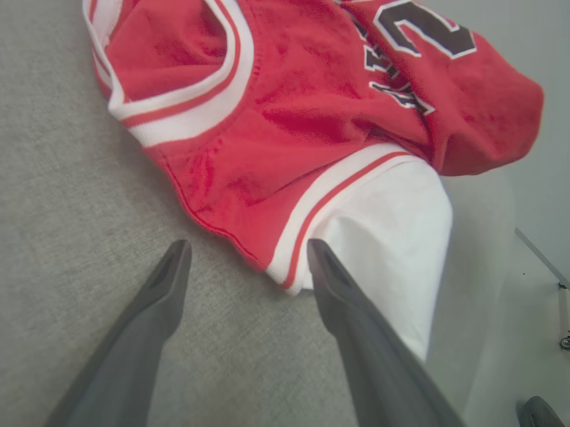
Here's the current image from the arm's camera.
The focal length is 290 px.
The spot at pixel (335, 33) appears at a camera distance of 6in.
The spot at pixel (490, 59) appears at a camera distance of 7in.
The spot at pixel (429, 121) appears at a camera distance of 7in.
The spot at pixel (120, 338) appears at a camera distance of 2in.
